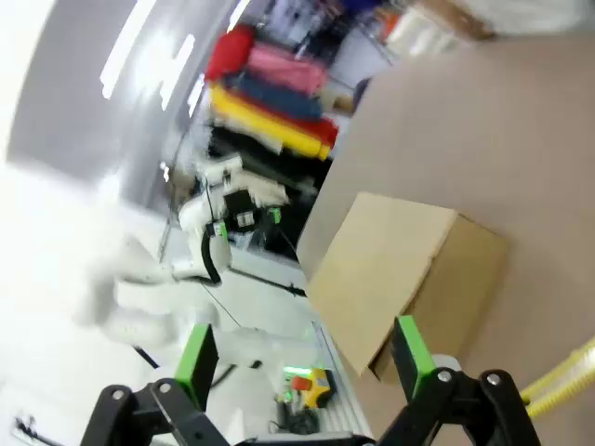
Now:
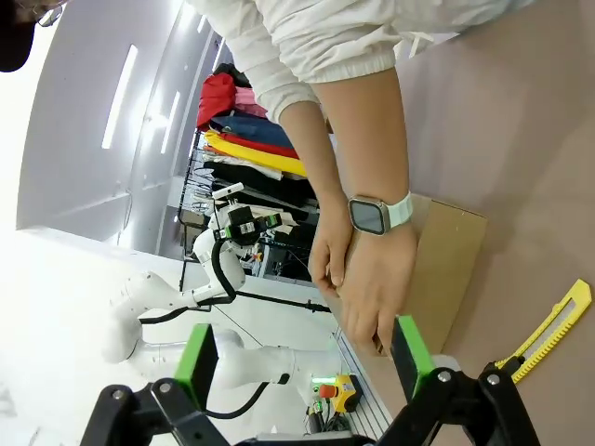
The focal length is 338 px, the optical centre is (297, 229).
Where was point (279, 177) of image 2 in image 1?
[278, 152]
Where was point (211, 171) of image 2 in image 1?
[211, 129]
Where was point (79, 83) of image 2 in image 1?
[90, 23]
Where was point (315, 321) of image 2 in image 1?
[295, 305]
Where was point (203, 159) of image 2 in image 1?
[204, 116]
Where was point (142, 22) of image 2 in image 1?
out of view
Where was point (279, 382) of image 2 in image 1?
[250, 367]
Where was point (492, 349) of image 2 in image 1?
hidden
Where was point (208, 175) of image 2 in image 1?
[207, 133]
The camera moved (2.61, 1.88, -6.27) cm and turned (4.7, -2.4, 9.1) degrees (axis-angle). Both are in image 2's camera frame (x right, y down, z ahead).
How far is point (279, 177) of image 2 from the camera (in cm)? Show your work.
In image 1: (278, 152)
Lens distortion: small
Without the rotation = (278, 152) rotated by (-4.7, 2.4, -9.1) degrees = (283, 183)
Shift in y = 183 - 177 = 6 px, too small to triangulate
Estimated depth ~ 195.2 cm
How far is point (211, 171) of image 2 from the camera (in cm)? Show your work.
In image 1: (211, 129)
Lens distortion: small
Without the rotation = (211, 129) rotated by (-4.7, 2.4, -9.1) degrees = (215, 172)
Shift in x = 215 - 211 = 4 px, too small to triangulate
Estimated depth ~ 206.4 cm
